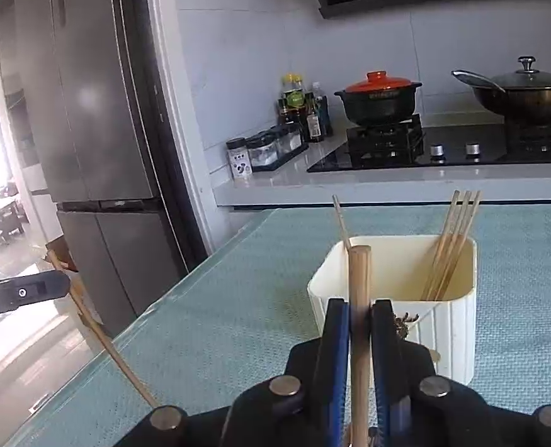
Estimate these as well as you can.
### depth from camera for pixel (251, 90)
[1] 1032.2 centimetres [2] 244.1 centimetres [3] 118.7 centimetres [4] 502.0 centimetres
[3]

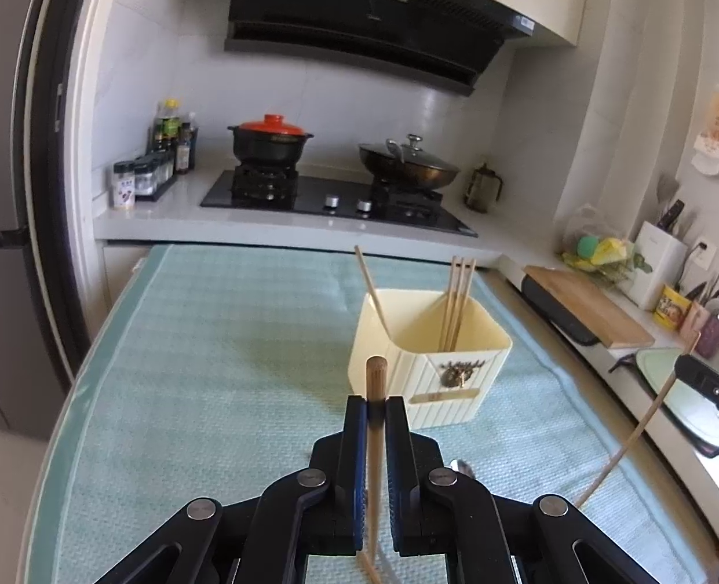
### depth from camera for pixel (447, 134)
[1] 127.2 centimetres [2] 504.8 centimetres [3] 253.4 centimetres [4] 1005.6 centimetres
[1]

